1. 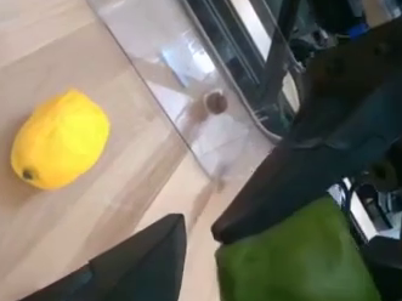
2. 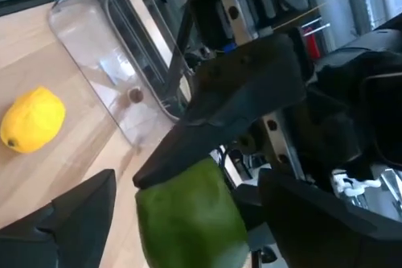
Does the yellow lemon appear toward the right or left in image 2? left
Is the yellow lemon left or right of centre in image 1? left
